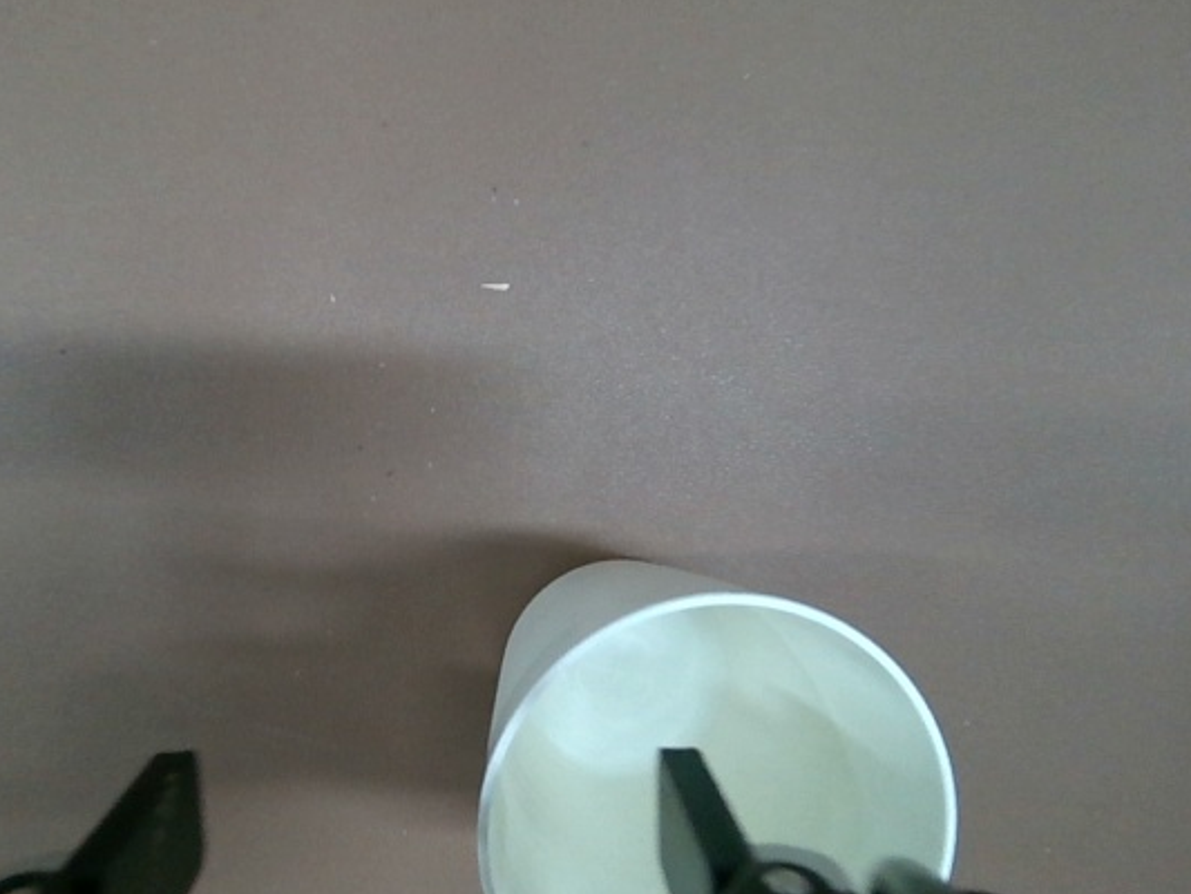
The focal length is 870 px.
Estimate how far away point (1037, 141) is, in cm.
21.1
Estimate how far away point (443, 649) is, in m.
0.212
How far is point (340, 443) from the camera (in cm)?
20.7
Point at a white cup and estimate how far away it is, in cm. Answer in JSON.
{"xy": [635, 658], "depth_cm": 20.8}
